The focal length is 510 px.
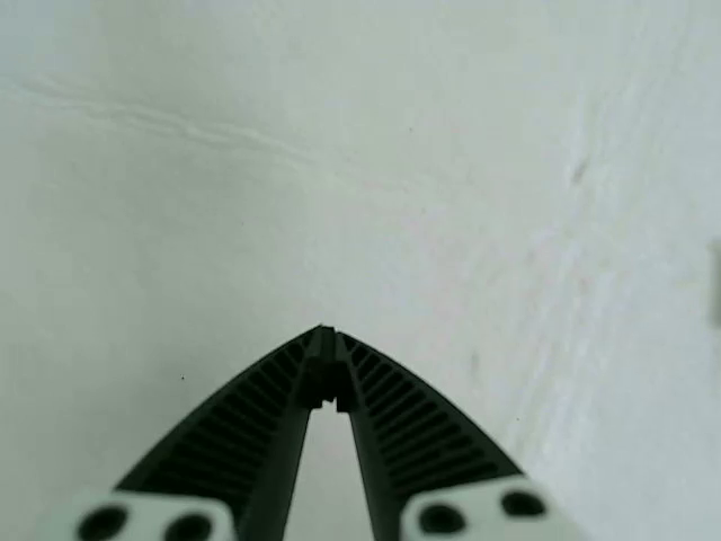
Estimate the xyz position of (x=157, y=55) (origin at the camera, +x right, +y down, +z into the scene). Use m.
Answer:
(-0.097, -0.102, 0.243)

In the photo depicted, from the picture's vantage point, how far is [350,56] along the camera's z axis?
226mm

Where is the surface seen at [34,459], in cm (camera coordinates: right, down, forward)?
(-16.8, 9.7, 26.2)

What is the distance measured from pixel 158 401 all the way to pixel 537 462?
17.6cm

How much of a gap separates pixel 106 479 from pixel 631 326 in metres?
0.25

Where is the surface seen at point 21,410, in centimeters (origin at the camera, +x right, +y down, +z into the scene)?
(-17.4, 7.2, 26.2)

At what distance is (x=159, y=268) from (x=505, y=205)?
0.16 metres

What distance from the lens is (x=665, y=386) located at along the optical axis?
0.20 metres

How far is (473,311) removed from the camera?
0.715 ft

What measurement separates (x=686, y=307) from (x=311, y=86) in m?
0.18

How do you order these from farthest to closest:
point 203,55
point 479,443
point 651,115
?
1. point 203,55
2. point 651,115
3. point 479,443

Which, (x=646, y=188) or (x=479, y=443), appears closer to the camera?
(x=479, y=443)

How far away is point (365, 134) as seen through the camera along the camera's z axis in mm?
225

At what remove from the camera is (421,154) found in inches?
8.68

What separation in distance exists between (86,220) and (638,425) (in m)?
0.27

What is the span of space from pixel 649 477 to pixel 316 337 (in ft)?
0.54

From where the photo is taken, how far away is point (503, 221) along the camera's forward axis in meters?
0.21

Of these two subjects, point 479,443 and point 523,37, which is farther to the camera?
point 523,37

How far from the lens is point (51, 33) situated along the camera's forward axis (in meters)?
0.25

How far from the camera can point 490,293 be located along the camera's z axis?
217mm

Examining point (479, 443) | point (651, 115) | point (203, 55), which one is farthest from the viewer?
point (203, 55)

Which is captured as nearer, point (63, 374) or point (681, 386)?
point (681, 386)

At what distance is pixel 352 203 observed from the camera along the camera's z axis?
0.23m
